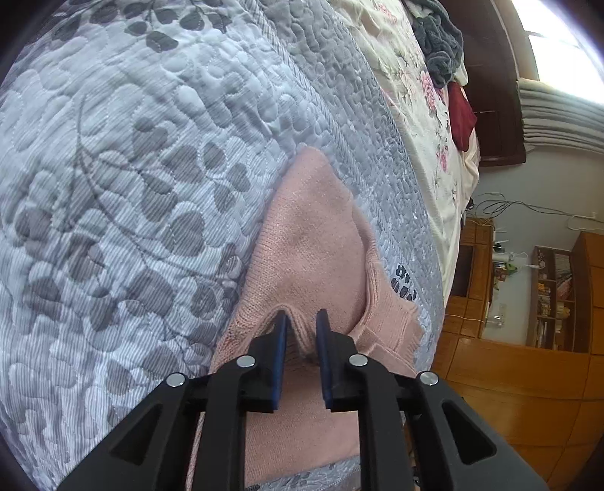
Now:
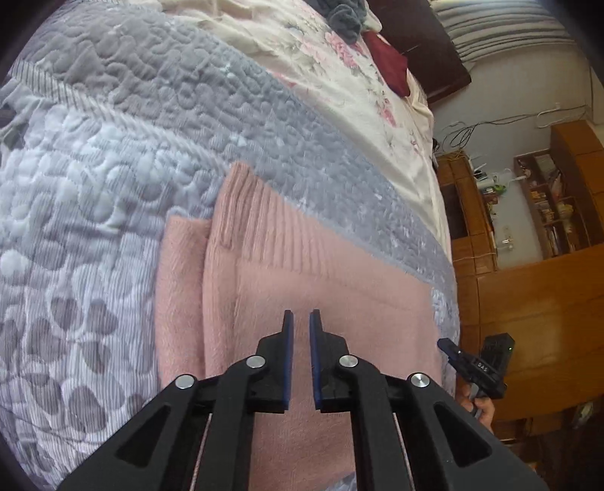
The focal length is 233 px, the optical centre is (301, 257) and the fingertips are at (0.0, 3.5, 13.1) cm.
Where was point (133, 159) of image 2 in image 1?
[298, 97]
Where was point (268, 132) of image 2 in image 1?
[365, 130]
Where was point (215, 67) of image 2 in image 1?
[353, 67]
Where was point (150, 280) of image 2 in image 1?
[276, 177]
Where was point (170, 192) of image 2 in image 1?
[308, 132]
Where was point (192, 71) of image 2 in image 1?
[339, 63]
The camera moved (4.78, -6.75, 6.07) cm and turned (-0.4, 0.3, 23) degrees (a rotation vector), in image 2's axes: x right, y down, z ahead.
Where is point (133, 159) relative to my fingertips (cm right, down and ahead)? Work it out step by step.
Same point in image 1: (298, 97)
Lens distortion: too large to triangulate
Depth ≈ 11.3 cm
Right of the camera ≈ -11.1 cm
Down from the camera ≈ -6.5 cm
From the fingertips = (right, down, depth) − fingertips = (-11.1, -6.5, 11.3) − (0.0, 3.5, 13.1) = (-11.1, -10.0, -1.8) cm
Would closing now pinch that exact spot? no
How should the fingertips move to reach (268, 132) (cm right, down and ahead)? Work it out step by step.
Same point in image 1: (365, 130)
Lens distortion: too large to triangulate
Depth ≈ 22.3 cm
Right of the camera ≈ -3.6 cm
Down from the camera ≈ -13.4 cm
From the fingertips = (right, down, depth) − fingertips = (-3.6, -13.4, 22.3) − (0.0, 3.5, 13.1) = (-3.6, -16.9, 9.2) cm
Would closing now pinch that exact spot? no
